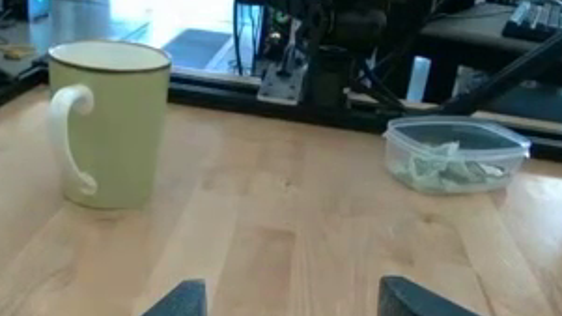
Query: Can you tell how far the spot at <290, 154> is from the camera?
A: 168.7 centimetres
B: 65.0 centimetres
C: 104.7 centimetres
Result: B
Query: What's the camera depth reading for the spot at <114, 28>?
A: 233.8 centimetres
B: 430.4 centimetres
Result: B
Query: Need the closer of the spot at <475, 159> and the spot at <469, 290> to the camera.
A: the spot at <469, 290>
B: the spot at <475, 159>
Result: A
Query: what is distance of the spot at <79, 273> to the camera
A: 69.8 centimetres
B: 39.2 centimetres
C: 124.4 centimetres
D: 221.8 centimetres
Result: B
